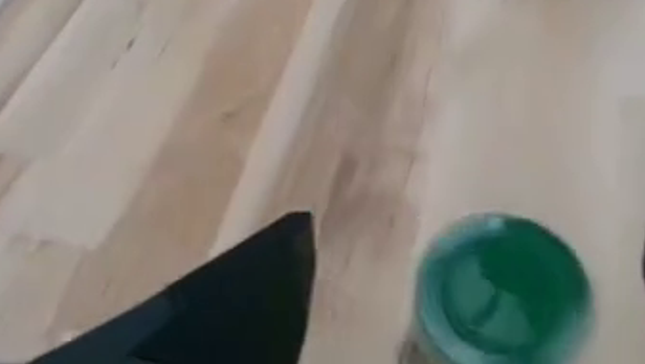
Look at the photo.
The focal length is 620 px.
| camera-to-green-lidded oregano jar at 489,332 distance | 14.8 cm |
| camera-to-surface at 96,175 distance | 31.4 cm |
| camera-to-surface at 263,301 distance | 8.3 cm |
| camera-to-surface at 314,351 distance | 25.8 cm |
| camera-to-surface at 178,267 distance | 28.4 cm |
